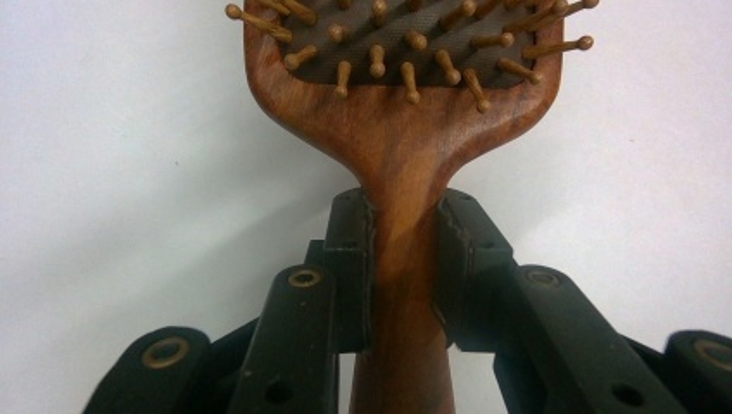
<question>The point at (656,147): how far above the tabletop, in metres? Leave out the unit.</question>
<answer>0.000</answer>
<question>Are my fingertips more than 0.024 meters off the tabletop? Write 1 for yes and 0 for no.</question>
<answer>1</answer>
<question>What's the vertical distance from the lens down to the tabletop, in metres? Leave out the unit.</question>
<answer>0.163</answer>
